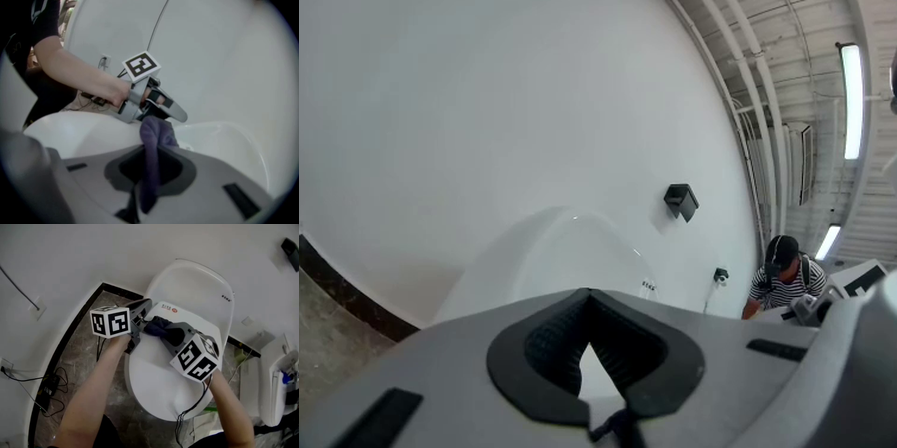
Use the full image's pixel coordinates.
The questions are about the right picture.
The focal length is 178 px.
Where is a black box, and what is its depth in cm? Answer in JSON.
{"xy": [682, 201], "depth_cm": 81.7}
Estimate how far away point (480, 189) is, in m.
0.462
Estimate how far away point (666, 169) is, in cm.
89.7
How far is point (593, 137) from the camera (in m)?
0.663
